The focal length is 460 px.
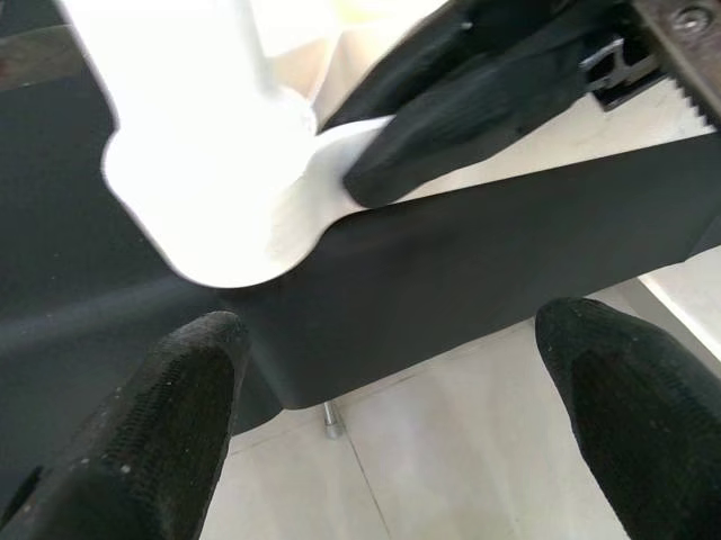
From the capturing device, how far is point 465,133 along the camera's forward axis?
106 millimetres

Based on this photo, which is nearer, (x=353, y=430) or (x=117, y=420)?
(x=117, y=420)

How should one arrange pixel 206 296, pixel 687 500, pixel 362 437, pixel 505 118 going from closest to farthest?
pixel 687 500 → pixel 505 118 → pixel 206 296 → pixel 362 437

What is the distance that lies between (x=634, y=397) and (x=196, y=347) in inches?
2.81

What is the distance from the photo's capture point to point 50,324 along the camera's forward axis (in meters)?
0.19

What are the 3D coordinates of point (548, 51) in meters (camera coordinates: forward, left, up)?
(0.098, -0.039, 0.048)

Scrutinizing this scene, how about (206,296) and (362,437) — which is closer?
(206,296)

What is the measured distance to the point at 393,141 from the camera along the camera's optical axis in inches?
4.34

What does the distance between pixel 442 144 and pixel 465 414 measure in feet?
2.60

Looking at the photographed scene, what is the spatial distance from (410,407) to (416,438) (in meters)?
0.05

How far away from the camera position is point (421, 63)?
0.11 m

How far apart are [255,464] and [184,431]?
0.79 m

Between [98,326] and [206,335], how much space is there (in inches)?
5.49

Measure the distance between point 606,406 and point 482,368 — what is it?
835 mm

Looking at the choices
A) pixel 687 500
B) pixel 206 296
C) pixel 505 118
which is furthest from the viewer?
pixel 206 296

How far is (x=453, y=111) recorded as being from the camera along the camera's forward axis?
0.341 ft

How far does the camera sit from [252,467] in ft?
2.55

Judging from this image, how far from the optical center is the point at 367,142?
115 mm

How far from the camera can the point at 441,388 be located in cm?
85.5

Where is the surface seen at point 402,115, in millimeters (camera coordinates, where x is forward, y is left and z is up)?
(111, -9, 38)

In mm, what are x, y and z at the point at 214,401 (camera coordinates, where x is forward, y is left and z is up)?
(77, 26, -22)

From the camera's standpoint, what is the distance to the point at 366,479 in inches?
30.33

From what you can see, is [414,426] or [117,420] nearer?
[117,420]
